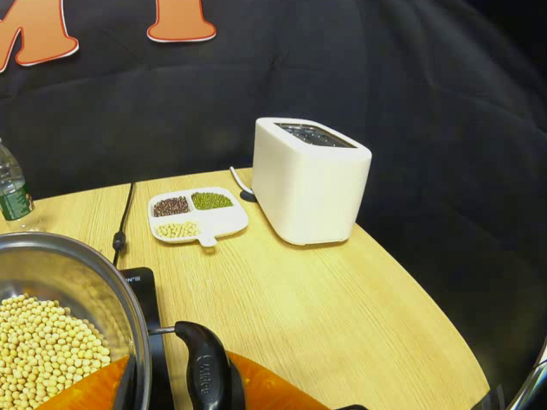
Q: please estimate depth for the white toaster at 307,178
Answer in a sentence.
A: Along the camera's viewing axis, the white toaster at 307,178 is 35.9 centimetres out.
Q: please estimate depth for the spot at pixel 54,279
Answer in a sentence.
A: Along the camera's viewing axis, the spot at pixel 54,279 is 17.9 centimetres out.
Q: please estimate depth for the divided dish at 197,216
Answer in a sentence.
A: Along the camera's viewing axis, the divided dish at 197,216 is 45.4 centimetres out.
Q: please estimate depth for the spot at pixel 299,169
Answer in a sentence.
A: Along the camera's viewing axis, the spot at pixel 299,169 is 35.6 centimetres out.
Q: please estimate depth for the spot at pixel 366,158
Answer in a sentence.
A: Along the camera's viewing axis, the spot at pixel 366,158 is 36.0 centimetres out.
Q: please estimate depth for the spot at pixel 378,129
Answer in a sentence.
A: Along the camera's viewing axis, the spot at pixel 378,129 is 81.0 centimetres out.
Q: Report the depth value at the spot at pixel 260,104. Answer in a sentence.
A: Relative to the camera, the spot at pixel 260,104 sits at a depth of 69.9 centimetres.
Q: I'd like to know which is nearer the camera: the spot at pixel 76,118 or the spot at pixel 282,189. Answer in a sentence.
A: When the spot at pixel 76,118 and the spot at pixel 282,189 are compared by distance to the camera, the closer is the spot at pixel 282,189.
